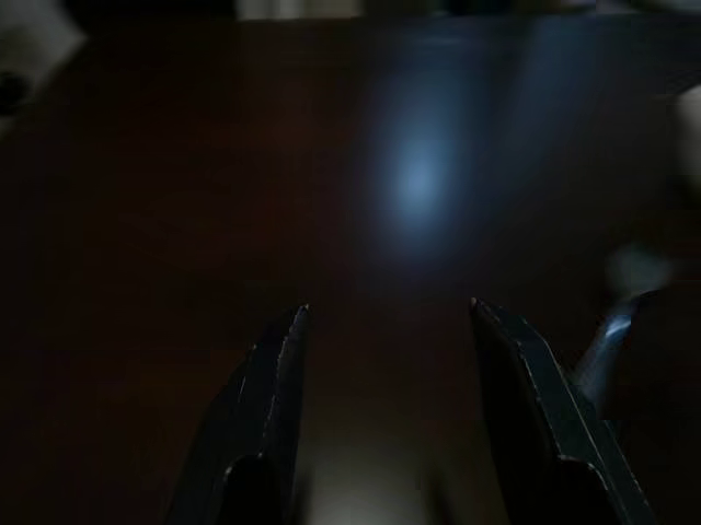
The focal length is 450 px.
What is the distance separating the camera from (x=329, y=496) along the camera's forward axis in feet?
0.522

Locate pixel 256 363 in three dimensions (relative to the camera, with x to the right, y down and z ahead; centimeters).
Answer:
(-1.8, 1.8, 8.1)

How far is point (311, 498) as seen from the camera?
0.159m

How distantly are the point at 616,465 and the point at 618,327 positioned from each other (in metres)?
0.166

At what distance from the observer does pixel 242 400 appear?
74 mm

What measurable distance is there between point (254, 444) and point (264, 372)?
1.6cm

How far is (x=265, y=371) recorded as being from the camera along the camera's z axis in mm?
79

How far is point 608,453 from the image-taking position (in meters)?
0.065

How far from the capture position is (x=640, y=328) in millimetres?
206

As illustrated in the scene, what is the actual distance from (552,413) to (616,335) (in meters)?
0.159

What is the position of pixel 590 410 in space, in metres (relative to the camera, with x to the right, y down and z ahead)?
(0.037, 0.023, 0.071)

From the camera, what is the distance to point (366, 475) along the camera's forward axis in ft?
0.530

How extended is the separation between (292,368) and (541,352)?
4.7 centimetres

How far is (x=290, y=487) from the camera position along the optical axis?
80 millimetres

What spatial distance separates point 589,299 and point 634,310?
0.064ft

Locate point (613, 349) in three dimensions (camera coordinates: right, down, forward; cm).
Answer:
(11.3, 3.8, 19.7)

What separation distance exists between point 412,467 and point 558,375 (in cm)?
10.1

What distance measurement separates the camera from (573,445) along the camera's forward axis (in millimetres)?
66
